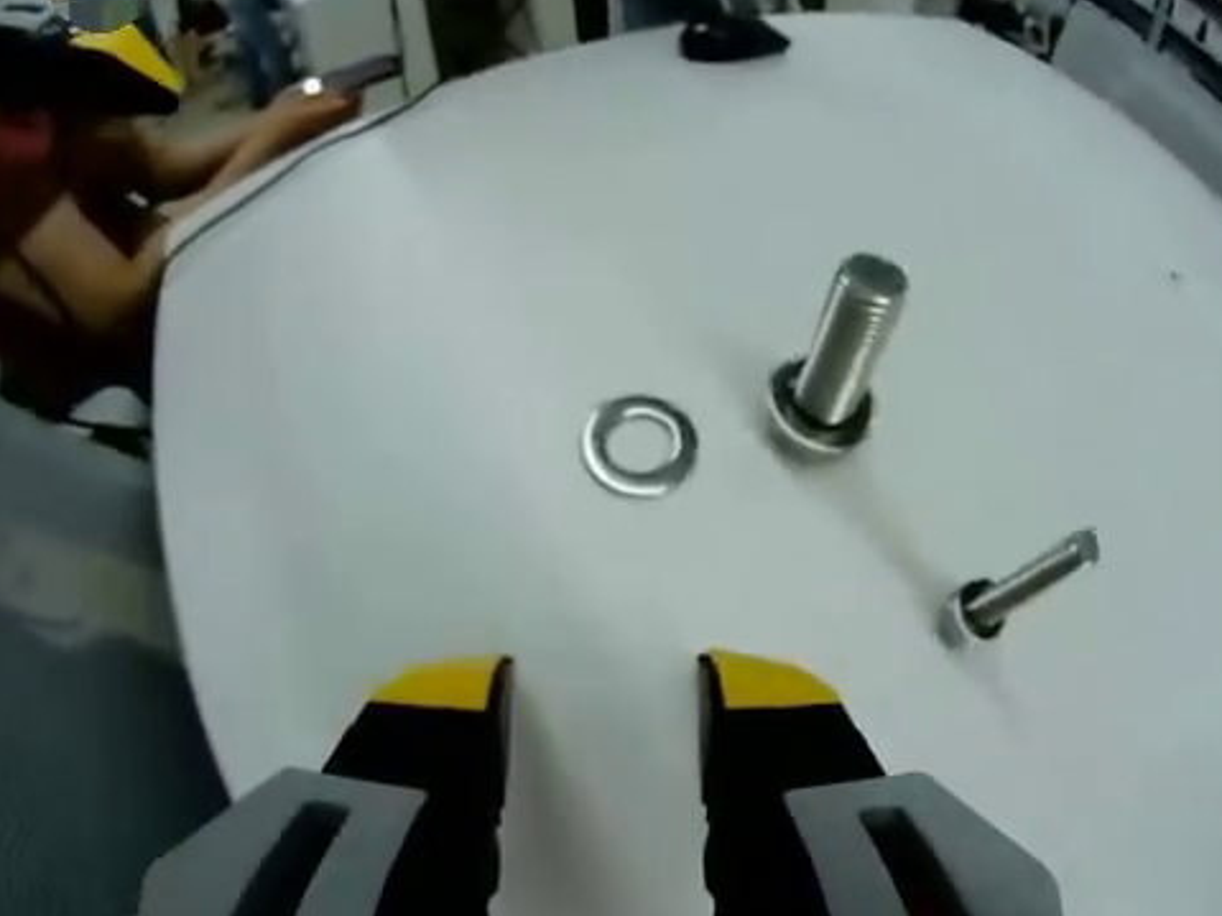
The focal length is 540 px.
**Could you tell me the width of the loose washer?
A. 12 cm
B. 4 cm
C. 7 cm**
B. 4 cm

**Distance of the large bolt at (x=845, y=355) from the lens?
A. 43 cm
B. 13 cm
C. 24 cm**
B. 13 cm

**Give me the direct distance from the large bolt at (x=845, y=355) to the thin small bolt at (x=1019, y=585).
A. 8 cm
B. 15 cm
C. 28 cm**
A. 8 cm

